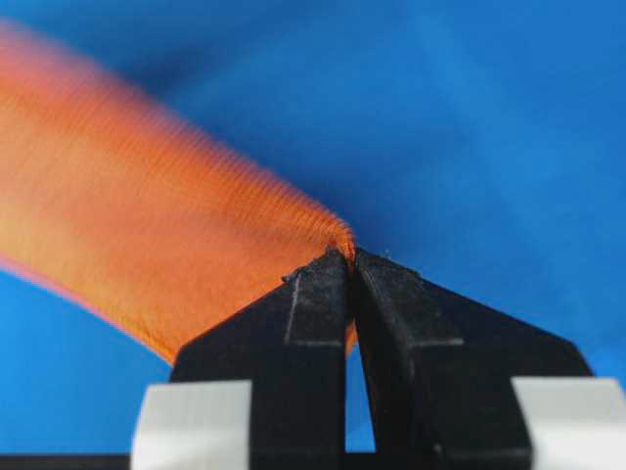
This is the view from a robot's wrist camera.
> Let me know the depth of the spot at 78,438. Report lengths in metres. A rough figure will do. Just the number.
0.29
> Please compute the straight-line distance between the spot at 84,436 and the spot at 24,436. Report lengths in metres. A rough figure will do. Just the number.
0.03
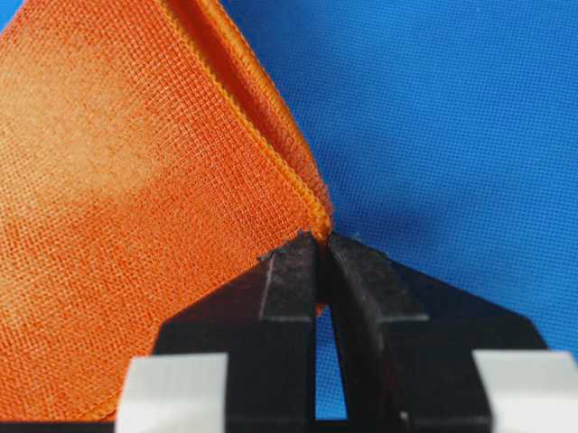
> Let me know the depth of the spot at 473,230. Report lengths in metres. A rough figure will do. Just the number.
0.17
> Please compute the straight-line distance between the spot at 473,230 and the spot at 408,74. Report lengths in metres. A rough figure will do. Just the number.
0.05
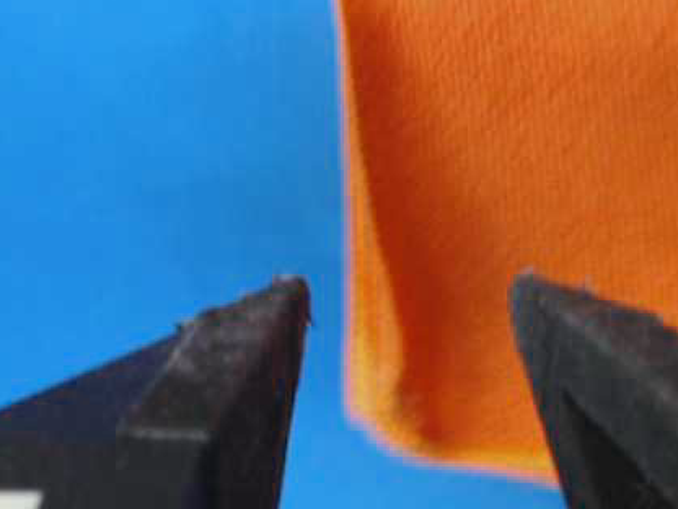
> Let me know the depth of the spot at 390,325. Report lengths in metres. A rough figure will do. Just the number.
0.22
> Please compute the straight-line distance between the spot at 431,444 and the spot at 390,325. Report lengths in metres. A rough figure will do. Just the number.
0.03
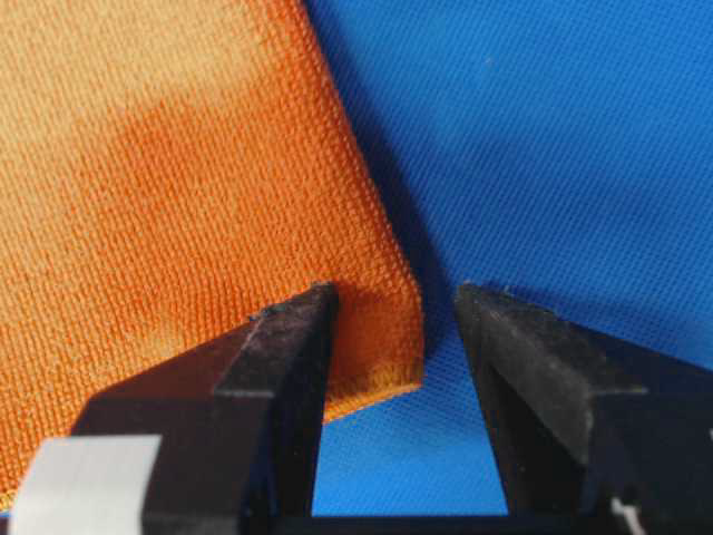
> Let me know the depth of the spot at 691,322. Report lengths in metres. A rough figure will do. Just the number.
0.16
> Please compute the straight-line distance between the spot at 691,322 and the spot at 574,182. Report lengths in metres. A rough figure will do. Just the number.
0.04
